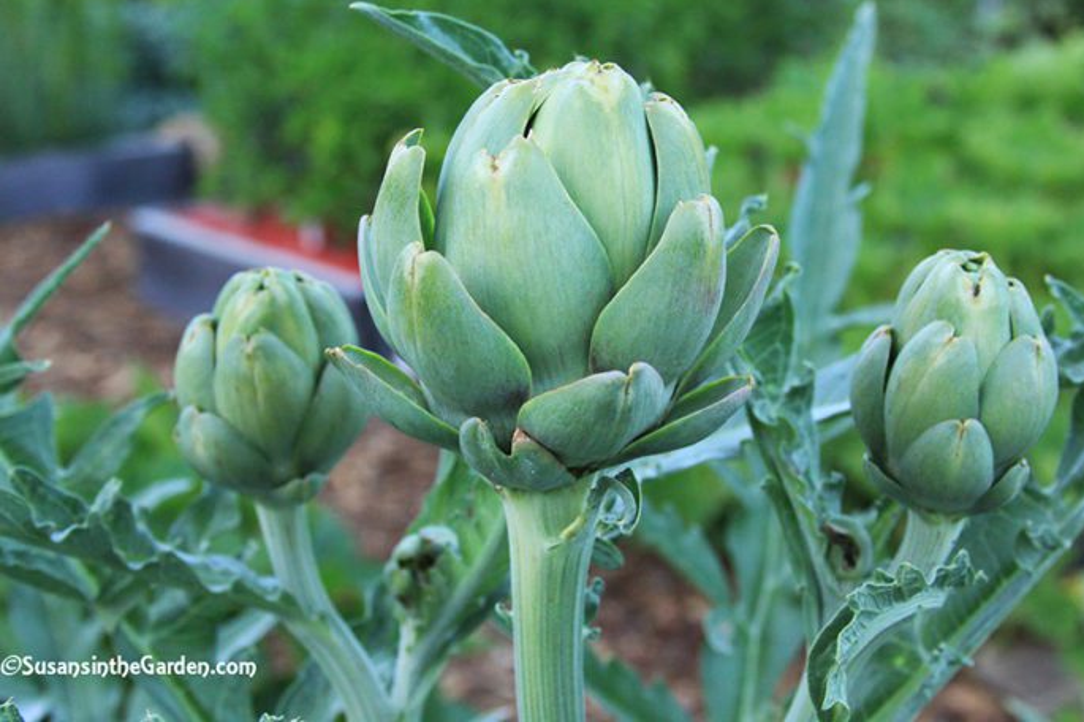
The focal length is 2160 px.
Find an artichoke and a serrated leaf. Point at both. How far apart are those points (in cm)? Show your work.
Artichoke: pixel (557, 282), depth ≈ 52.4 cm
Serrated leaf: pixel (833, 189), depth ≈ 80.3 cm
Gap across the image ≈ 10.3 cm
Depth gap = 80.3 - 52.4 = 27.9 cm
Distance = sqrt(gap across the image^2 + depth gap^2) = sqrt(10.3^2 + 27.9^2) = 29.7 cm
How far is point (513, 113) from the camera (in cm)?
52.9
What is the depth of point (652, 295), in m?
0.52
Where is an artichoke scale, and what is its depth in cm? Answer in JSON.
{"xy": [527, 257], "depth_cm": 52.0}
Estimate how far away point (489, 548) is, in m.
0.67
